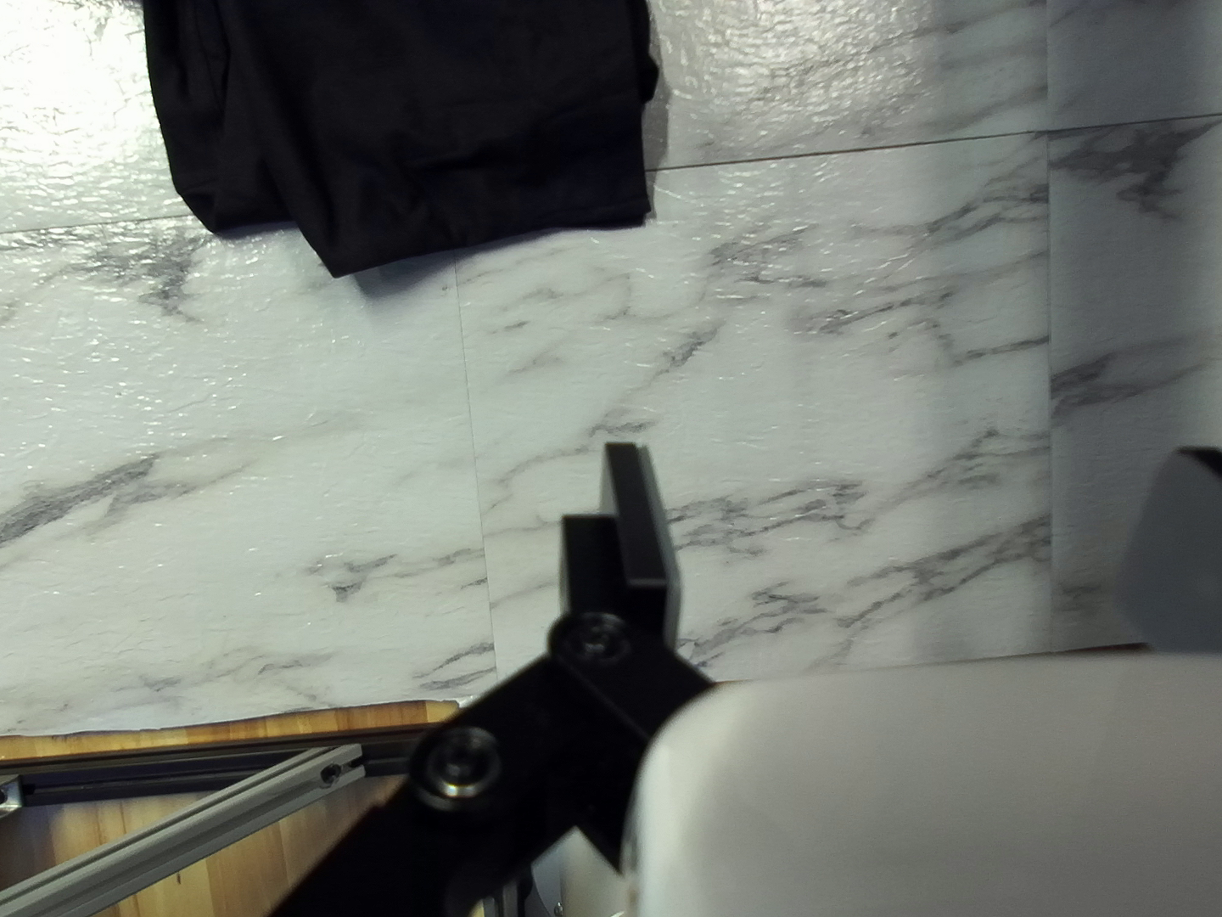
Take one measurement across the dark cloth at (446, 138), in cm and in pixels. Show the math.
Actual size ≈ 23.7 cm
Edges: (164, 138), (641, 138)
Size in the image = 641 − 164 = 477 px
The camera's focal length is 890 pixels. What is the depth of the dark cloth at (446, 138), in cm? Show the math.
Depth = focal length × actual size ÷ size in the image = 890 × 23.7 ÷ 477 = 44.2 cm
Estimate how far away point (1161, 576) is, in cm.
14.2
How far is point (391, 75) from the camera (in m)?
0.430
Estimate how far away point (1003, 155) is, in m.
0.454
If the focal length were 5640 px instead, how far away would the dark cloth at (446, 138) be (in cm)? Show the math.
Depth = focal length × actual size ÷ size in the image = 5640 × 23.7 ÷ 477 = 280.2 cm
